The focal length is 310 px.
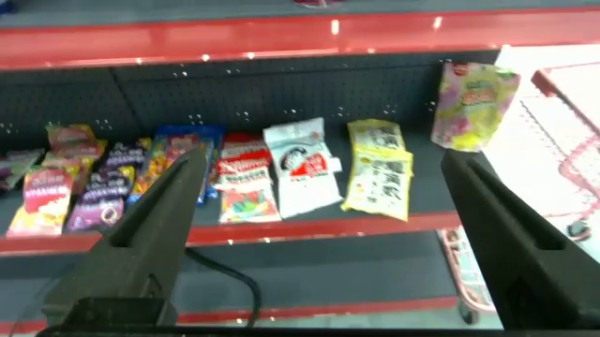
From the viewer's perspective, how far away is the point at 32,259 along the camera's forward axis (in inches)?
40.29

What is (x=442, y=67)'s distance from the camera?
2.403 feet

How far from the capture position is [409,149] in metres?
0.782

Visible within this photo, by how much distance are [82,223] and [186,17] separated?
1.738 ft

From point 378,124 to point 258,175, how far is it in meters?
0.355

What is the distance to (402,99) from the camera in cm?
79.3

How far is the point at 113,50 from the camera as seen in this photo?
33.7 cm

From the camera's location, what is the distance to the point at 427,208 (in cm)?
66.6

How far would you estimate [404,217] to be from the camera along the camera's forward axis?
24.62 inches

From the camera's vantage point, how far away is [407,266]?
989 millimetres

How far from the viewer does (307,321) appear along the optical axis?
94.2cm

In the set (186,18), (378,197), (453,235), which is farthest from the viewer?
(453,235)

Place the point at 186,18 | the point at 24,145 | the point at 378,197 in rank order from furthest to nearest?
the point at 24,145 > the point at 378,197 > the point at 186,18

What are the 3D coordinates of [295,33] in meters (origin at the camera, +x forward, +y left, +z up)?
(0.338, 0.002, 0.151)

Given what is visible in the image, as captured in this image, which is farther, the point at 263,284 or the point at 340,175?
the point at 263,284

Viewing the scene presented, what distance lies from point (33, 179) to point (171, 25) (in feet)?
2.007

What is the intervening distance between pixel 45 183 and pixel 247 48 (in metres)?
0.635

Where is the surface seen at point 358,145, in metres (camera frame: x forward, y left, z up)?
(0.765, -0.150, 0.062)

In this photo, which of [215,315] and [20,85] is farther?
[215,315]

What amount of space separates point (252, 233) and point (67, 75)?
0.550m

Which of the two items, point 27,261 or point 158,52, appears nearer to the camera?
point 158,52

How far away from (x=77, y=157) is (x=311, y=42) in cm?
69.8

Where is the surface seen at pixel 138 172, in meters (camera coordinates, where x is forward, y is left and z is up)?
(0.736, 0.378, -0.004)
